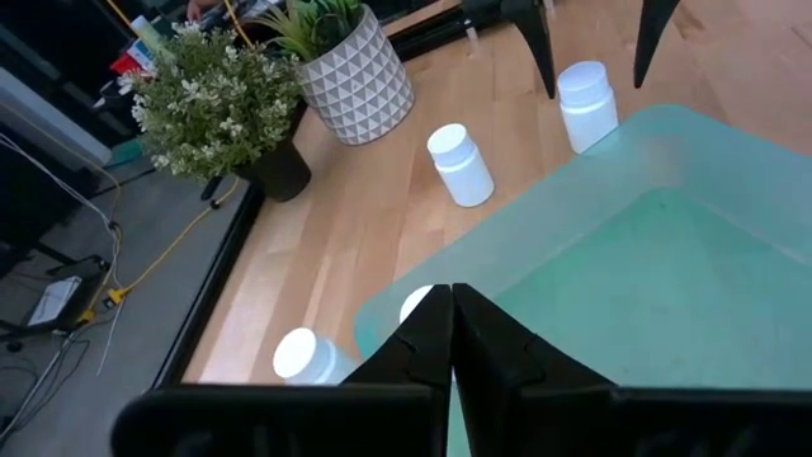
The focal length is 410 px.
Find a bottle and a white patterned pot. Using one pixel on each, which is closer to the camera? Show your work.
Bottle: pixel (585, 89), depth: about 30.5 cm
White patterned pot: pixel (357, 86), depth: about 47.9 cm
Comparison: 30.5 < 47.9
Closer to the camera: bottle
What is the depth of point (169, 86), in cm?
41.5
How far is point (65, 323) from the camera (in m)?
2.446
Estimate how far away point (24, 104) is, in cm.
349.6
